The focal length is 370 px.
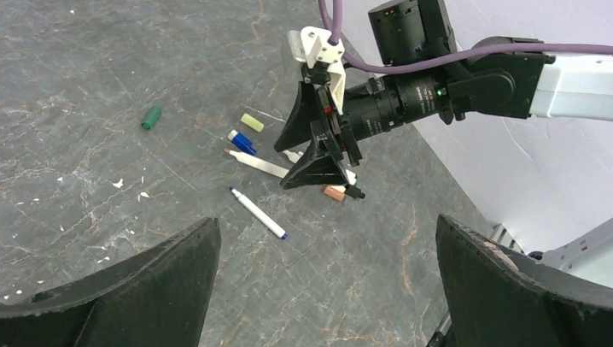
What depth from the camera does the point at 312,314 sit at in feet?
1.328

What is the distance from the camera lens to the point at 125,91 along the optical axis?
43.0 centimetres

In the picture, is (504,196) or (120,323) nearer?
(120,323)

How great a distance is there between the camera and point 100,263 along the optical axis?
1.057ft

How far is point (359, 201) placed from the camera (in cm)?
55.2

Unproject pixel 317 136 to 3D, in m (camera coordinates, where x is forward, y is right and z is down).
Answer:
(0.351, 0.011, -0.035)

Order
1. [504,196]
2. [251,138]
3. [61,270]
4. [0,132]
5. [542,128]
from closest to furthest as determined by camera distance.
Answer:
[61,270] → [0,132] → [251,138] → [542,128] → [504,196]

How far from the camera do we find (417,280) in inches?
20.84

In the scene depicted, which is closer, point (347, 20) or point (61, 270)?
point (61, 270)

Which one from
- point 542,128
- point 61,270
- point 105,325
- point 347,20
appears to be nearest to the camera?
point 105,325

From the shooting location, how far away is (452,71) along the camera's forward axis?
34.1cm

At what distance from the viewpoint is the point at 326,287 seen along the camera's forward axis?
43.5 centimetres

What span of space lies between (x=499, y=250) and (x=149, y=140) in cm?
38.9

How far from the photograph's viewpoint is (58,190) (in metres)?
0.336

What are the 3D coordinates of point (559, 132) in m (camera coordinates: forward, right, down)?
(0.653, 0.472, -0.077)

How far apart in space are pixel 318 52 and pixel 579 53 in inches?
9.28

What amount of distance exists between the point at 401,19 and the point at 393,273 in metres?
0.334

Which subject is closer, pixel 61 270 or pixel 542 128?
pixel 61 270

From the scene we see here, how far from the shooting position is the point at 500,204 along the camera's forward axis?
29.97 inches

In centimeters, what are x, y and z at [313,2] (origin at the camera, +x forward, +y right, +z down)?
(83.4, 1.8, -38.3)

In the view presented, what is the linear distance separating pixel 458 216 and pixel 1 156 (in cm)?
66.7

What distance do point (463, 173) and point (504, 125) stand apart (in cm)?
13.4

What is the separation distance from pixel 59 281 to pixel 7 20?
281 millimetres
